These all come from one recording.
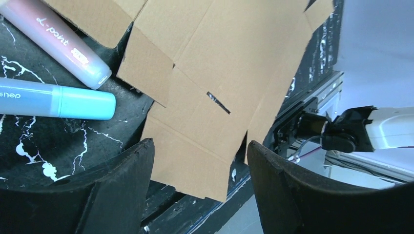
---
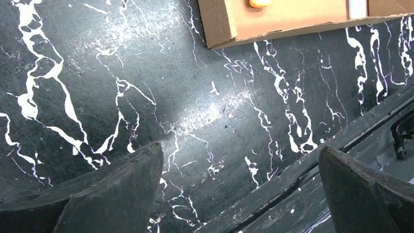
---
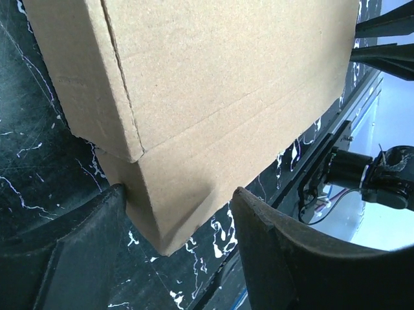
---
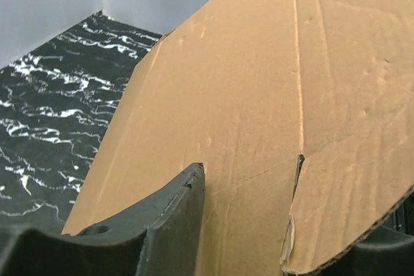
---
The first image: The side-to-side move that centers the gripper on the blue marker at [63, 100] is 10 cm to the left.
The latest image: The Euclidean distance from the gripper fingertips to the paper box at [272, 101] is 4 cm.
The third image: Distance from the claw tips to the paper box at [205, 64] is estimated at 7 cm.
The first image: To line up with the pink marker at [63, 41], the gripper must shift left.
